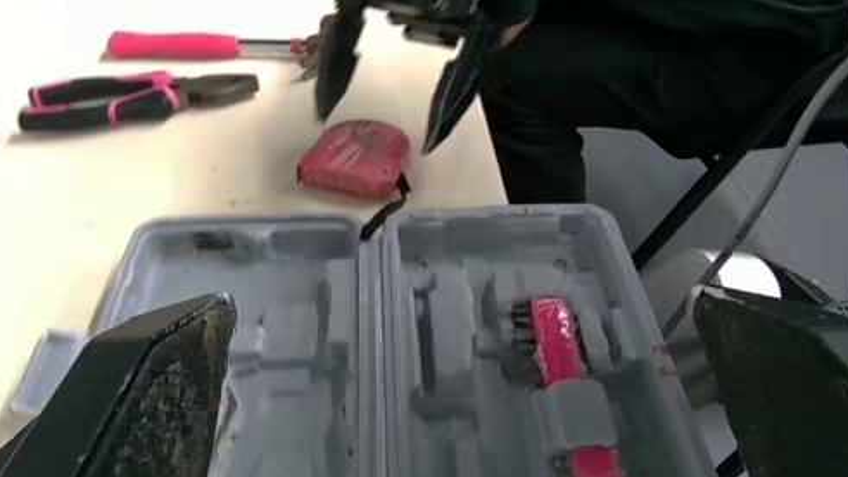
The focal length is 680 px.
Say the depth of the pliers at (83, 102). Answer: 17.7 in.
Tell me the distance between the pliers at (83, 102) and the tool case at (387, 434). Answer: Roughly 13.0 in.
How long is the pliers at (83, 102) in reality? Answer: Approximately 5.8 in.
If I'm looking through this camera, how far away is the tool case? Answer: I'd say 10.1 in.
